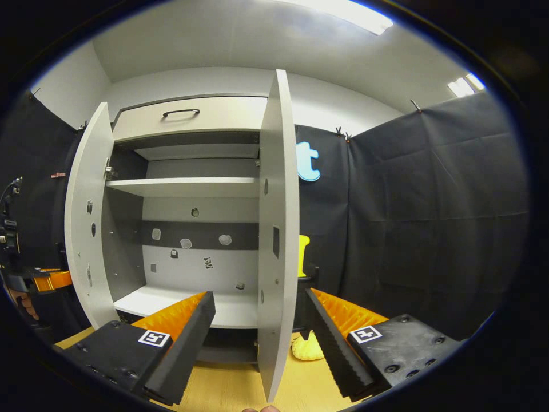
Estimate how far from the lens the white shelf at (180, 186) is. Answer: 17.4 in
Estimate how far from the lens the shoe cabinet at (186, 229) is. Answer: 24.9 in
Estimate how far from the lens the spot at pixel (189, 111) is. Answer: 15.8 in
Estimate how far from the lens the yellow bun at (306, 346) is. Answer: 18.5 in
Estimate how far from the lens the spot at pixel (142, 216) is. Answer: 23.1 in
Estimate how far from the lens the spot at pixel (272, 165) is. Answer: 10.1 in
